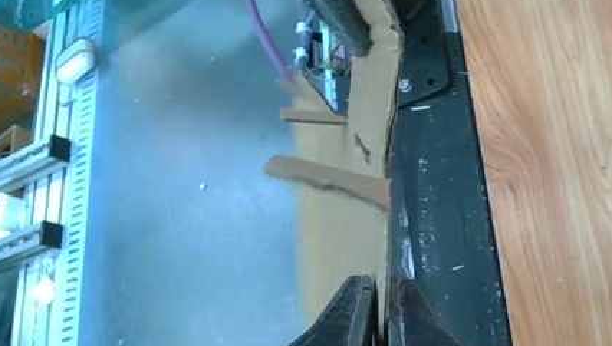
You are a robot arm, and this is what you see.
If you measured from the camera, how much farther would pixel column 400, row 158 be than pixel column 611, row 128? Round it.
4 in

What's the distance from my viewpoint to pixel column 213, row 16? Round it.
27 in

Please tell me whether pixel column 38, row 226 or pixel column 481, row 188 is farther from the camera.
pixel column 38, row 226

